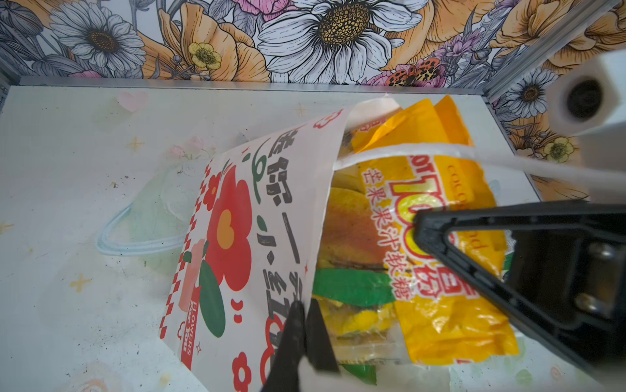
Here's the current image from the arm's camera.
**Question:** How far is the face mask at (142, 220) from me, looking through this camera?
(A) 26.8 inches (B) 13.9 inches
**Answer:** B

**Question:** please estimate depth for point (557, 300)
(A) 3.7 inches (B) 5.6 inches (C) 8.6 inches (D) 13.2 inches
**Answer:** A

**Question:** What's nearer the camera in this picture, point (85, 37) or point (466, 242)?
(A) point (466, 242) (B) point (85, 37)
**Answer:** A

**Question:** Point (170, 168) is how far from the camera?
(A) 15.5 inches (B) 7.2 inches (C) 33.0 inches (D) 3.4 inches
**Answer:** A

